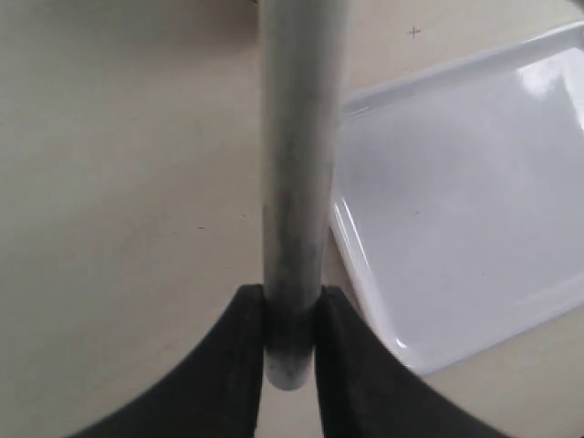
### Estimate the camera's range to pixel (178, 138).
About 30.2 cm.

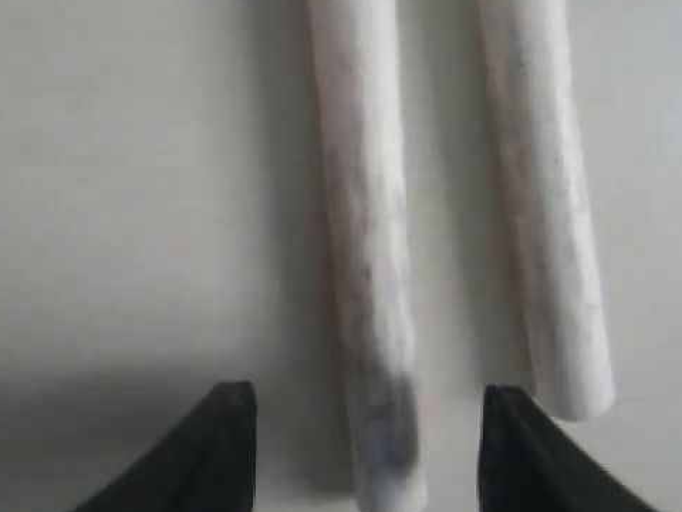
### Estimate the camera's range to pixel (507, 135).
About 12.7 cm.

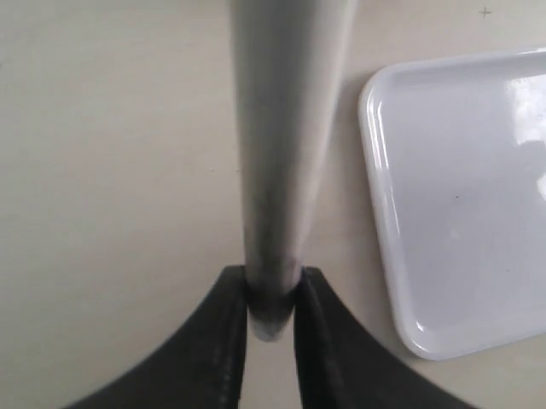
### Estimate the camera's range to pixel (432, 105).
About 29.0 cm.

